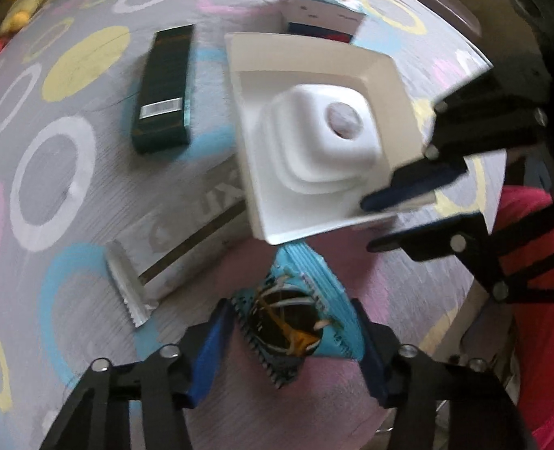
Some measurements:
Operator: Along the viewing direction, how far away is the surface at <101, 211>, in mm? Digits only.
Robot: 120
Operator: Who is nearer to the camera, the flat silver foil sachet located at <161, 260> or the surface at <437, 51>?
Robot: flat silver foil sachet located at <161, 260>
Operator: Which is more close to camera, the surface at <268, 343> or the surface at <175, 194>?
Robot: surface at <268, 343>
Operator: I want to know how far the barcode label located at <161, 108> is from the camera. Give it in mm. Digits only.
Robot: 122
